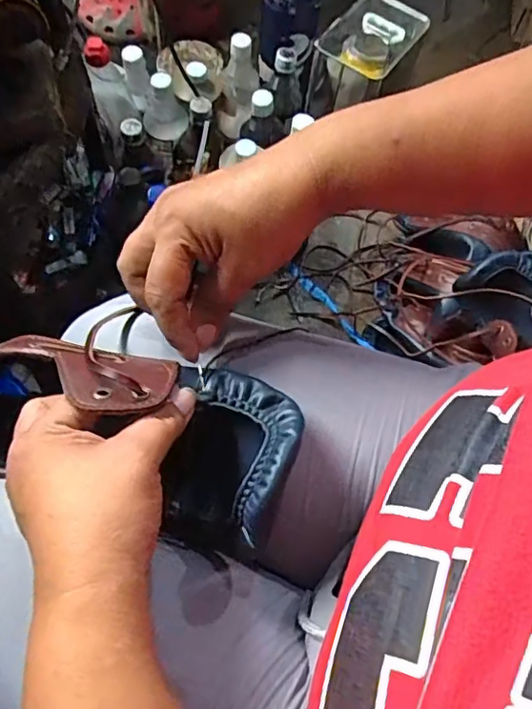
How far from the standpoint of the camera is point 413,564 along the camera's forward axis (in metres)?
0.206

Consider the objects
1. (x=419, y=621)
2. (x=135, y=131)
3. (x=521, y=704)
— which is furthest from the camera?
(x=135, y=131)

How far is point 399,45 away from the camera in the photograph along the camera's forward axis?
0.776 m

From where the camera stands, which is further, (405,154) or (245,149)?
(245,149)

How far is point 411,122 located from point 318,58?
571 mm

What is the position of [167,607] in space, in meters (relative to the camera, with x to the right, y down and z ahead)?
(-0.051, 0.132, 0.292)

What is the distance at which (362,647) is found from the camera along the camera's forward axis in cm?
20.3

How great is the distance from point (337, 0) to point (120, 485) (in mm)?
1121

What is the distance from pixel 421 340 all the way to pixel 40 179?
49.1 cm

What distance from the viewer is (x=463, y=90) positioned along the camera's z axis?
0.285 m

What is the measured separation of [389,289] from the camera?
31.23 inches

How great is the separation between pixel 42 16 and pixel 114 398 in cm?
54.8

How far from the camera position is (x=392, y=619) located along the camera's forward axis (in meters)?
0.200

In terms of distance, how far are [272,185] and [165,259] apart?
6.6 centimetres

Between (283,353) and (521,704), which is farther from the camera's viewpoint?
(283,353)

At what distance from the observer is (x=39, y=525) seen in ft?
0.754

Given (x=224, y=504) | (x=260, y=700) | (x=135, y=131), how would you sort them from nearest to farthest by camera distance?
(x=260, y=700) < (x=224, y=504) < (x=135, y=131)

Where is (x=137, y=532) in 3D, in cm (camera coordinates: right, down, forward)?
(-5.3, 7.3, 23.1)

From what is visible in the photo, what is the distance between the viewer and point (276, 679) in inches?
11.01

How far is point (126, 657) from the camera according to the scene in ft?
0.674

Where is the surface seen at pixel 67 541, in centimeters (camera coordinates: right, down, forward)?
(-7.9, 7.4, 22.2)

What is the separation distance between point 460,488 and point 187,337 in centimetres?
16.2

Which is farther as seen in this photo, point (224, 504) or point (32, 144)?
point (32, 144)
